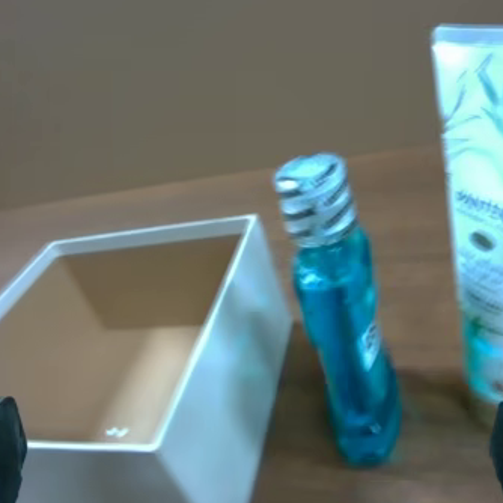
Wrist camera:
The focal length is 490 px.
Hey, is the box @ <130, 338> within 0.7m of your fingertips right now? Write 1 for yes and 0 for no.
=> 1
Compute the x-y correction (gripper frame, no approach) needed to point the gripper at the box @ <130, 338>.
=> left 0.128m and down 0.188m
